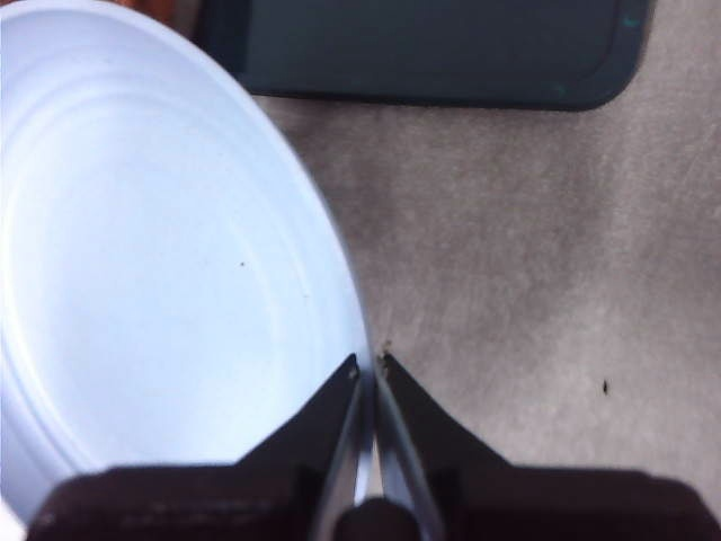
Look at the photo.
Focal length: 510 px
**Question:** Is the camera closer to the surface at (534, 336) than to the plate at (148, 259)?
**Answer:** nope

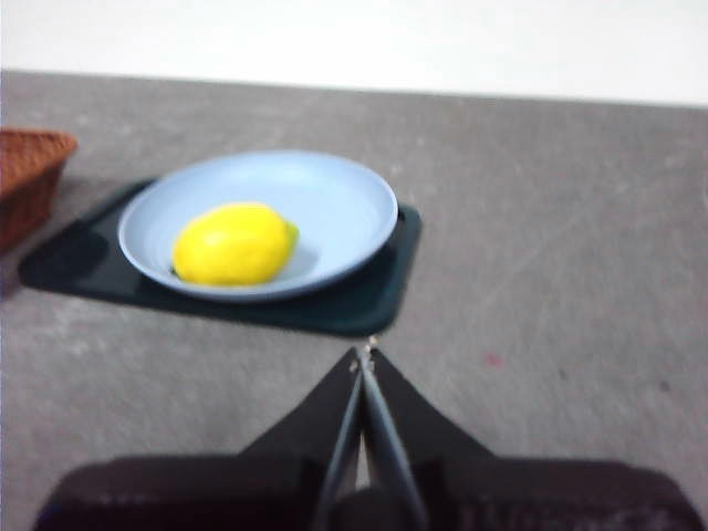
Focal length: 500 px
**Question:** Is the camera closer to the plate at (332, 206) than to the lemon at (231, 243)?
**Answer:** nope

